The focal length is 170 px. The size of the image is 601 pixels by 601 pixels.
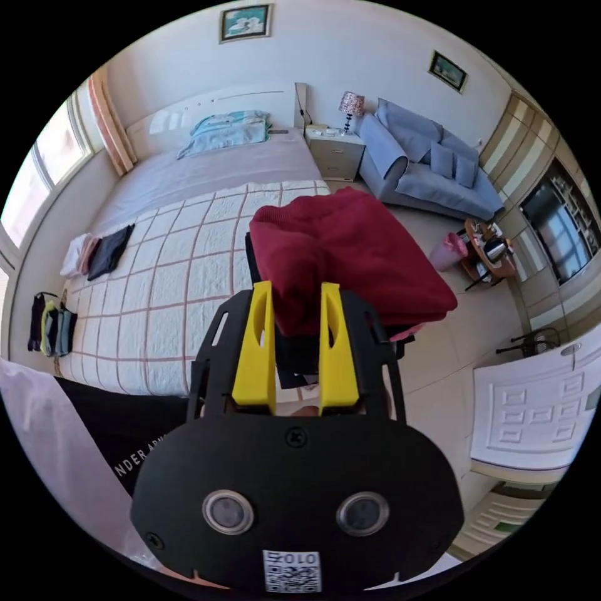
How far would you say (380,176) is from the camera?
123.7 centimetres

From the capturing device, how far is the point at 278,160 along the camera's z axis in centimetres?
91.1

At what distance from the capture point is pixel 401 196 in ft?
4.331

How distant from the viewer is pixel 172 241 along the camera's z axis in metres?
0.624

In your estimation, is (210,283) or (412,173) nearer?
(210,283)

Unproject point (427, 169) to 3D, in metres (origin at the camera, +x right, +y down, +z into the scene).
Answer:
(1.345, -1.448, 1.221)

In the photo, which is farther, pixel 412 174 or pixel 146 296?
pixel 412 174

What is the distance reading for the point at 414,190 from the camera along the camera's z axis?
119.5 cm

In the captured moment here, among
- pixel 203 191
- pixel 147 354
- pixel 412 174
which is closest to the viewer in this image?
pixel 147 354

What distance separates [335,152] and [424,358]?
6.533 ft

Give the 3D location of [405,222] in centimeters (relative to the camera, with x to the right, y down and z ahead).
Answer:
(103.2, -81.8, 143.8)

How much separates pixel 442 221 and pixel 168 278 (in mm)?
2540

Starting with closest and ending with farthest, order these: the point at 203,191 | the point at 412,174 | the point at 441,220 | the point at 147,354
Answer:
the point at 147,354, the point at 203,191, the point at 412,174, the point at 441,220

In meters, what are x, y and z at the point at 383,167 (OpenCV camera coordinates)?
(0.708, -1.192, 1.136)

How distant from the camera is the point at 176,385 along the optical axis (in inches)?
18.40

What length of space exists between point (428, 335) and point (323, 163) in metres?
1.869

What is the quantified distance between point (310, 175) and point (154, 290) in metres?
0.998

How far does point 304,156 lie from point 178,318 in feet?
4.066

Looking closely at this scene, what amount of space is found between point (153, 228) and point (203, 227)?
33.4cm

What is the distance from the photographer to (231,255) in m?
0.611

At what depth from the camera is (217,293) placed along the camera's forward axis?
56.1 cm

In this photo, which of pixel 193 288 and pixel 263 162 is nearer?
pixel 193 288

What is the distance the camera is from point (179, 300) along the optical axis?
54.6 cm
